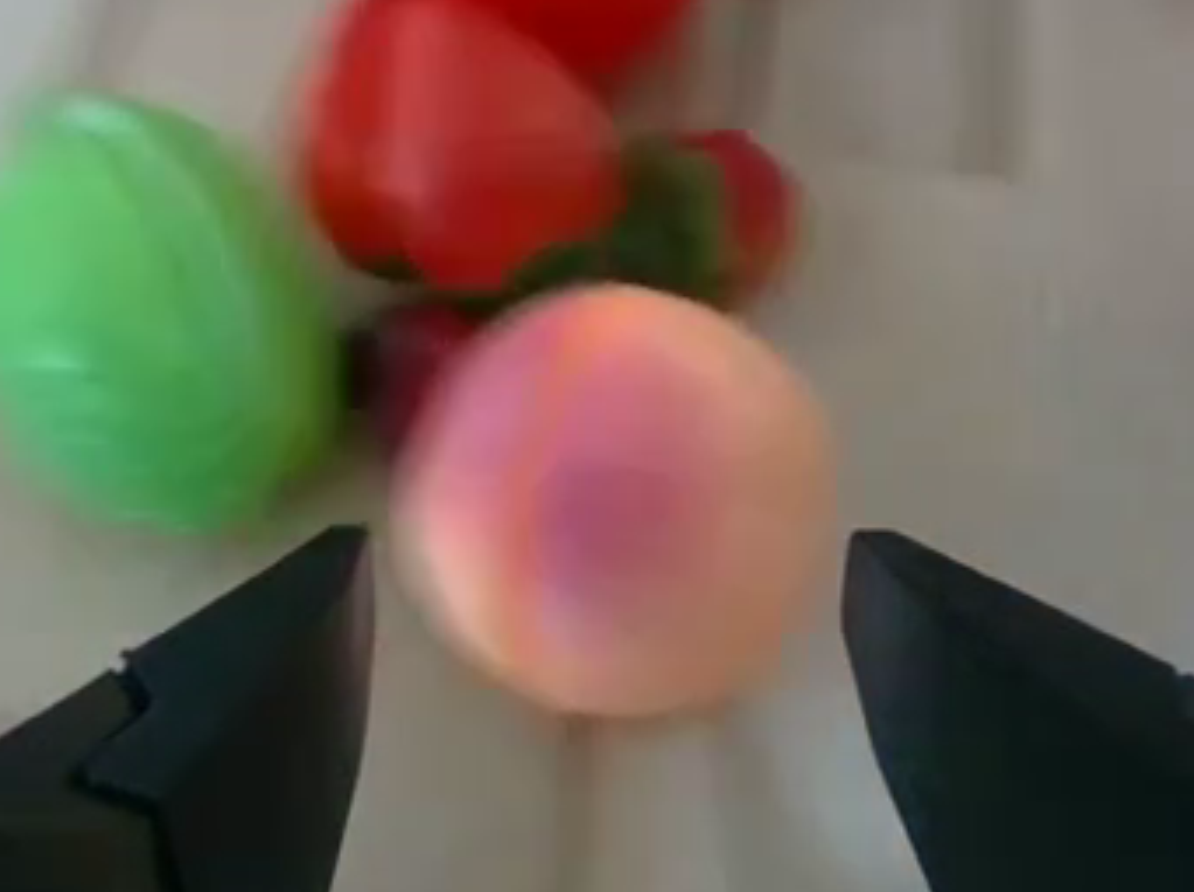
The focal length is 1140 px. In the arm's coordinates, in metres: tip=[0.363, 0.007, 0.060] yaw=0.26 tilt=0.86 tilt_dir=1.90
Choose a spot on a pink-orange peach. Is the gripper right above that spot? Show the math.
Pink-orange peach: pixel (614, 540)
Going straight down, the gripper lands at: (616, 645)
Error right in the image ~ 0.000 m
Error up in the image ~ 0.009 m
Image right, in the arm's axes = (cos(yaw), sin(yaw)) = (cos(0.26), sin(0.26)) = (0.966, 0.257)
Image up, in the arm's axes = (-sin(yaw), cos(yaw)) = (-0.257, 0.966)
Move = error right * image right + error up * image up = 0.000 * (0.966, 0.257) + 0.009 * (-0.257, 0.966) = (-0.002, 0.009) m
Target = tip + move = (0.363, 0.007) + (-0.002, 0.009) = (0.361, 0.016) m
Length of the move = sqrt((-0.002)**2 + 0.009**2) = 0.009 m
Lined up (within 0.02 m)? 0.009 < 0.02, so yes
